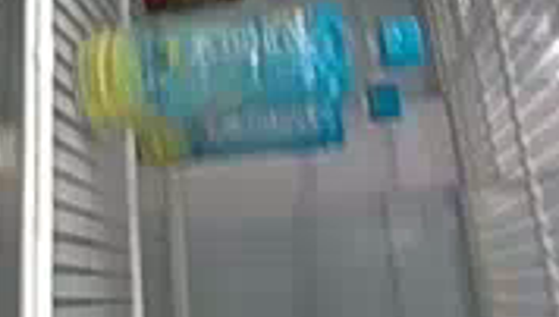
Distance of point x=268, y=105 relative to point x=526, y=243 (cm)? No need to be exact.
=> Approximately 25 cm.
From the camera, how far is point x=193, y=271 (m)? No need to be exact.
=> Approximately 0.66 m.
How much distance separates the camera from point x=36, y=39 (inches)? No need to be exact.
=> Approximately 14 in.
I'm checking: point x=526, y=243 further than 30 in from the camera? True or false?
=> False.
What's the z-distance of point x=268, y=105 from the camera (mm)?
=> Approximately 405 mm.
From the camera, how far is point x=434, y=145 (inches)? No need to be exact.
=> Approximately 26 in.
